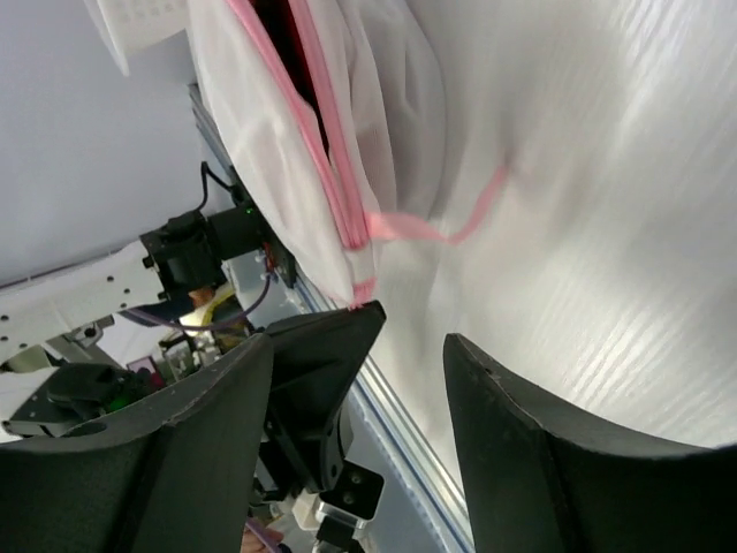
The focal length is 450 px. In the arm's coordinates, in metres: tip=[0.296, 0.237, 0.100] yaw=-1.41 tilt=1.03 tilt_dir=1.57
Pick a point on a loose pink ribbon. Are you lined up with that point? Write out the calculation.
Loose pink ribbon: at (424, 227)
Spot straight below the gripper: (542, 256)
Error right in the picture ≈ -0.077 m
Error up in the picture ≈ -0.034 m (measured in the arm's xy plane; from this camera angle, the point appears above the landing spot)
Picture right, in the arm's axes = (cos(yaw), sin(yaw)) = (cos(-1.41), sin(-1.41)) = (0.160, -0.987)
Picture up, in the arm's axes = (-sin(yaw), cos(yaw)) = (0.987, 0.160)
Move = error right × picture right + error up × picture up = -0.077 × (0.160, -0.987) + (-0.034) × (0.987, 0.160) = (-0.046, 0.071) m
Goal = tip + move = (0.296, 0.237) + (-0.046, 0.071) = (0.250, 0.308) m
Distance to move = √((-0.046)² + 0.071²) = 0.085 m
Lined up (within 0.02 m)? 0.085 ≥ 0.02, so no
